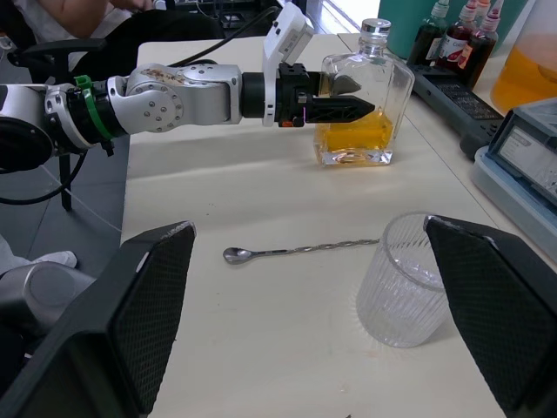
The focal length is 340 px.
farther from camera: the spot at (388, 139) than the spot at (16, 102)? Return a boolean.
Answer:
True
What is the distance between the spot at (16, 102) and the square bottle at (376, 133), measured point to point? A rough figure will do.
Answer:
36 centimetres.
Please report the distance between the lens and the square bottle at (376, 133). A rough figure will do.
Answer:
39 centimetres.
